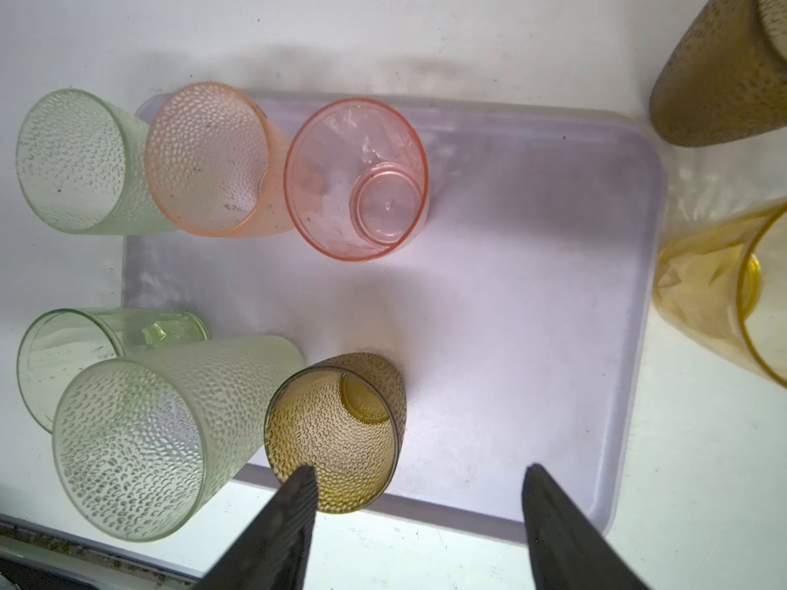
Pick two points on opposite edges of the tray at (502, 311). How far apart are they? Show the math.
Actual size ≈ 39.0 cm
Opposite edges: (125, 256), (641, 341)
Size in the image = sqrt((641 - 125)^2 + (341 - 256)^2) = 523 px
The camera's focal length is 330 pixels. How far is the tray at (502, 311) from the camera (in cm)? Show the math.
Distance from the camera = focal length * actual size / size in the image = 330 * 39.0 / 523 = 24.6 cm
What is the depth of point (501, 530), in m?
0.239
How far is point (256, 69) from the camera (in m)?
0.247
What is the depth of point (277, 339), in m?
0.243
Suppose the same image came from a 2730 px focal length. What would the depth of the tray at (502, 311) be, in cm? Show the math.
Distance from the camera = focal length * actual size / size in the image = 2730 * 39.0 / 523 = 203.6 cm
